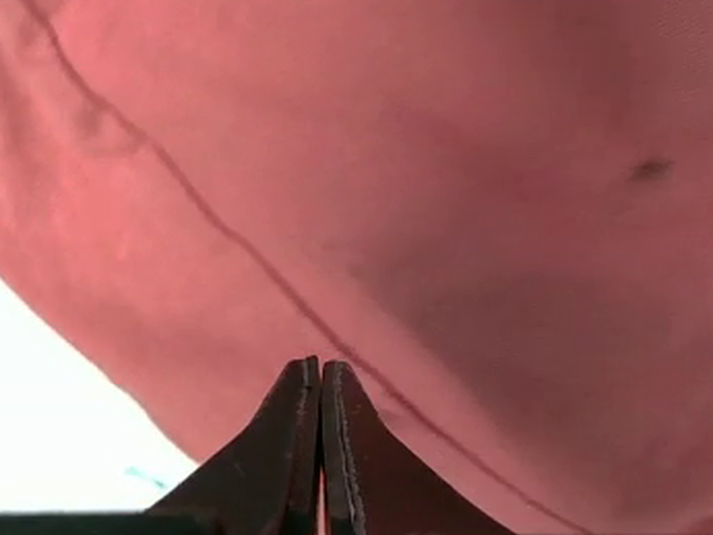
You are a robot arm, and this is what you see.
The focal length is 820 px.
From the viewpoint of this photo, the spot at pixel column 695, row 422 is 0.152 meters away.
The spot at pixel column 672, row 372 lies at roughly 0.152 meters from the camera.
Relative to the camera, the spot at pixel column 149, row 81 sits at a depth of 0.191 meters.
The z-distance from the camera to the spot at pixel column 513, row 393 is 0.169 meters.
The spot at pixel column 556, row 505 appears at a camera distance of 0.170 meters.
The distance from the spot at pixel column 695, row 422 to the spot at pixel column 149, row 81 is 0.139 meters.
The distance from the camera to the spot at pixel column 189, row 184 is 0.196 meters.
